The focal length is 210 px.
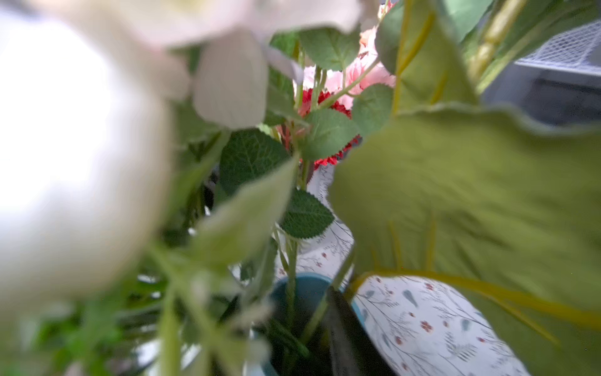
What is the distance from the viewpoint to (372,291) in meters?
0.388

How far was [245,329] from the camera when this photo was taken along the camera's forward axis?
0.094m

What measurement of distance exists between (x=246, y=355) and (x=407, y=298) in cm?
42.0

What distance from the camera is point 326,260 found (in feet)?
1.429

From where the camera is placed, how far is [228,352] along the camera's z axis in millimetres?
59

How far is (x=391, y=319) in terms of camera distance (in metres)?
0.350

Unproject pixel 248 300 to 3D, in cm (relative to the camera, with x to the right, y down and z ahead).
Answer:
(-1.9, 5.1, 9.6)

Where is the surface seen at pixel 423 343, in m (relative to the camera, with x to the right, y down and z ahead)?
(0.207, 0.233, 0.327)

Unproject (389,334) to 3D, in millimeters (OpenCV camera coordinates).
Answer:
(158, 224, 332)

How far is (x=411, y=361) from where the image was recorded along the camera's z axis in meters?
0.306

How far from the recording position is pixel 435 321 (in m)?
0.355

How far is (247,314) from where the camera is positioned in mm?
85

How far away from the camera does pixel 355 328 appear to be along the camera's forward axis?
0.226ft
